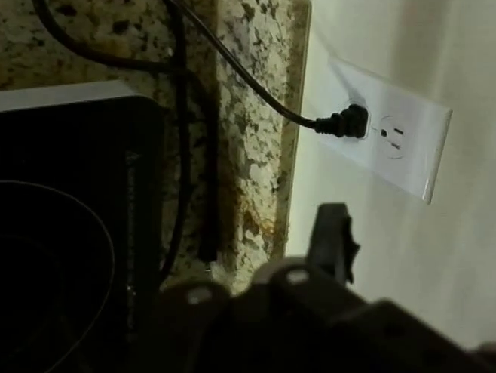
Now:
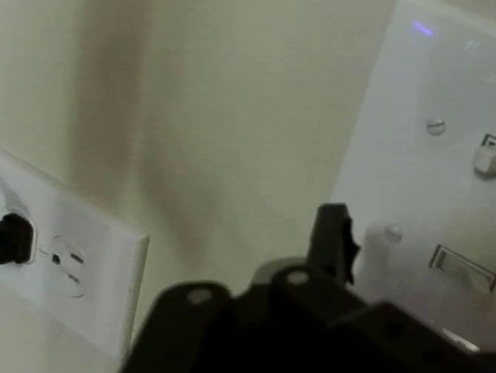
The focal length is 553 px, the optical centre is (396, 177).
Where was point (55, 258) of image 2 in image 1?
[383, 132]
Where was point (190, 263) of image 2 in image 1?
[480, 126]
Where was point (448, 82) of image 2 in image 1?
out of view
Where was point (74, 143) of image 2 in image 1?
[400, 48]
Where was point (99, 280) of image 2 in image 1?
[414, 145]
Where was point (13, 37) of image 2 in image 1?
out of view
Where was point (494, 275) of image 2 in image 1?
out of view
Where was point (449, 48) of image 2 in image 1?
out of view
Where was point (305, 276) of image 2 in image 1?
on the gripper
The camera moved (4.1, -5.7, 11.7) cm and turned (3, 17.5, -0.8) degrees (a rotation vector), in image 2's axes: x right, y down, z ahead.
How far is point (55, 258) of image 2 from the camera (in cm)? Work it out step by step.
Match in image 1: (383, 132)
Lens distortion: small
Corrected for the turn = (383, 132) rotated by (-3, -17.5, 0.8) degrees = (208, 158)
Parallax in x = 208 - 55 = 153 px
Pixels from centre = 208 - 396 = -188 px
Depth = (focal length · move right - pixels from centre · move ahead) / parallax = (553 · 4.1 - (-188) · 11.7) / 153 = (2267.3 - (-2199.6)) / 153 = 4466.9 / 153 = 29.2 cm
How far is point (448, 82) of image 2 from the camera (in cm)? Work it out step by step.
Match in image 1: out of view, so can't triangulate
Depth by eye ≈ 19.1 cm
